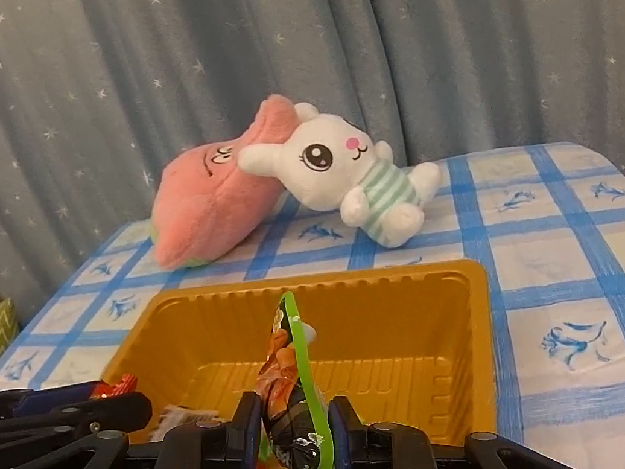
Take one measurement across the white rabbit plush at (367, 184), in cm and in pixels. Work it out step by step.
True size ≈ 14.9 cm
Edge pixels: (282, 143), (424, 212)
Apparent size = sqrt((424 - 282)^2 + (212 - 143)^2) = 158 px
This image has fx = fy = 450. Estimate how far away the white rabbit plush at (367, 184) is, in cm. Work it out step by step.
Depth = focal length * true size / apparent size = 450 * 14.9 / 158 = 42.4 cm
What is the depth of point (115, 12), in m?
0.585
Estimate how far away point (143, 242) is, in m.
0.680
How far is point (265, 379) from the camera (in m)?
0.147
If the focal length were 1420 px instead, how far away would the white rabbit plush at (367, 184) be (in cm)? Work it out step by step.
Depth = focal length * true size / apparent size = 1420 * 14.9 / 158 = 133.9 cm
